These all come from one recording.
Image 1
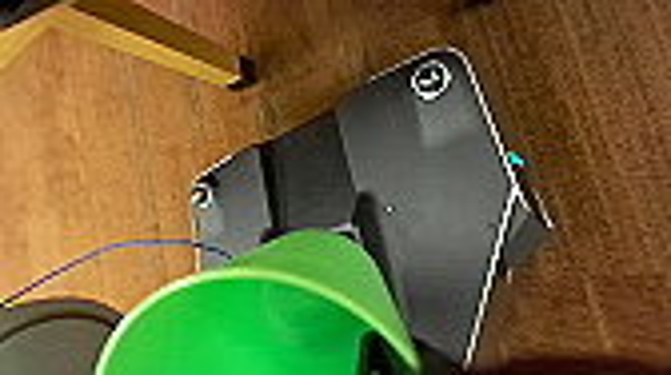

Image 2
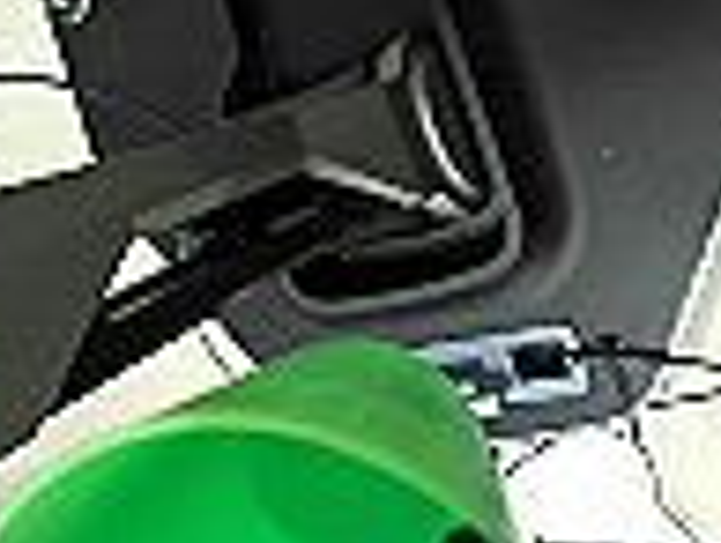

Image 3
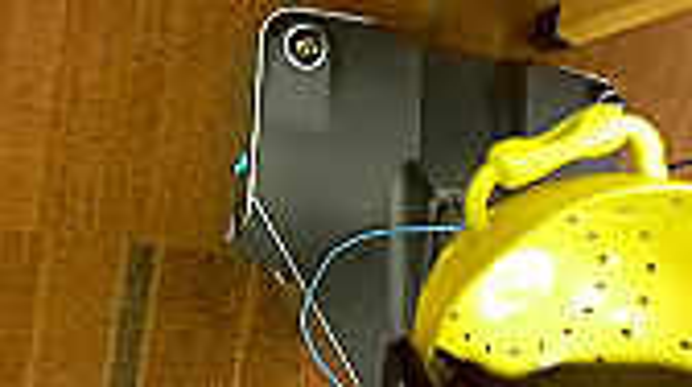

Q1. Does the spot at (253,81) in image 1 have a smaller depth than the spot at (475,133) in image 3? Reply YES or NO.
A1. NO

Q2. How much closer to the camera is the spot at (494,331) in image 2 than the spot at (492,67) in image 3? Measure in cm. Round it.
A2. 15 centimeters

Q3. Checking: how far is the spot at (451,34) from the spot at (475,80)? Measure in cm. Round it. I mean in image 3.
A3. 32 centimeters

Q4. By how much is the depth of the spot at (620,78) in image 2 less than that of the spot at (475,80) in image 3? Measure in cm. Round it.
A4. 22 centimeters

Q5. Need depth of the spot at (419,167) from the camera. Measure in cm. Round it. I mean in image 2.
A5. 39 centimeters

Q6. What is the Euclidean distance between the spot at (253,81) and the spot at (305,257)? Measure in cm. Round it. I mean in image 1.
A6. 103 centimeters

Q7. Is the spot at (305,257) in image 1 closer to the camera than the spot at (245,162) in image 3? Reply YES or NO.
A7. YES

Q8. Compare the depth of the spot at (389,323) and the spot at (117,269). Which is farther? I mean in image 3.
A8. the spot at (117,269)

